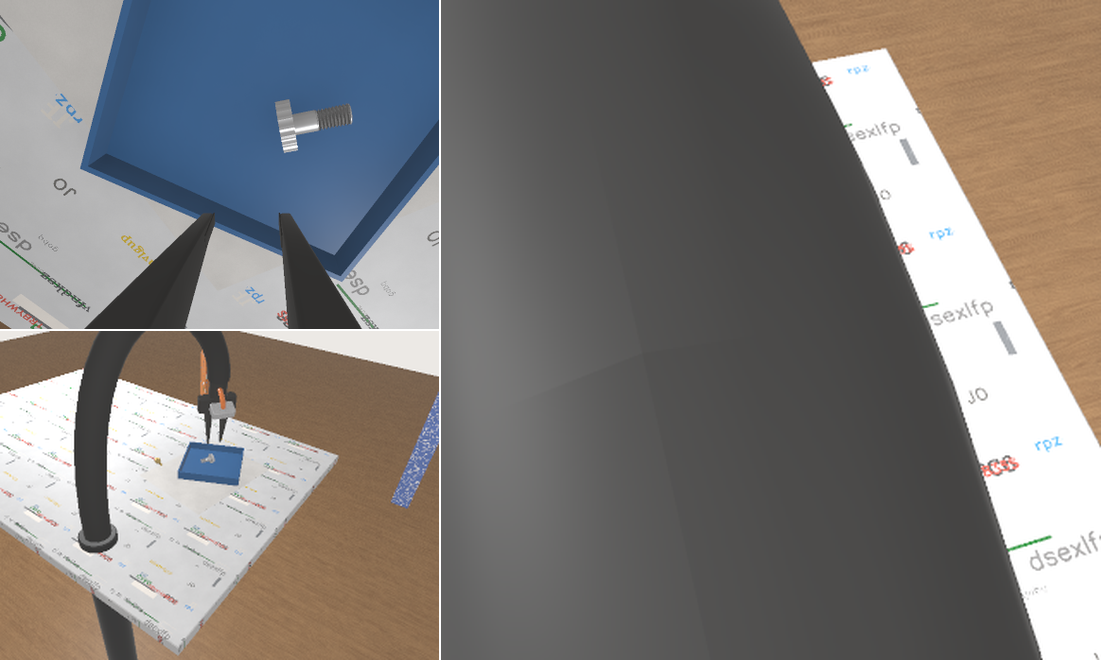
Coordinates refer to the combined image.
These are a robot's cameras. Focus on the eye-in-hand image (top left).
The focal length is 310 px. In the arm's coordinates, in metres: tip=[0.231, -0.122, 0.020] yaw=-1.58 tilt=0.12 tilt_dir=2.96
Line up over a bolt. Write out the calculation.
Bolt: pixel (307, 121)
Where the gripper would land: (251, 182)
Offset right in the picture ≈ 0.033 m
Offset up in the picture ≈ 0.045 m
Picture right, in the arm's axes = (cos(yaw), sin(yaw)) = (cos(-1.58), sin(-1.58)) = (-0.009, -1.000)
Picture up, in the arm's axes = (-sin(yaw), cos(yaw)) = (1.000, -0.009)
Move = offset right * picture right + offset up * picture up = 0.033 * (-0.009, -1.000) + 0.045 * (1.000, -0.009) = (0.045, -0.033) m
Target = tip + move = (0.231, -0.122) + (0.045, -0.033) = (0.276, -0.155) m
Distance to move = sqrt(0.045^2 + (-0.033)^2) = 0.056 m
Lined up to begin with (within 0.02 m)? 0.056 >= 0.02, so no
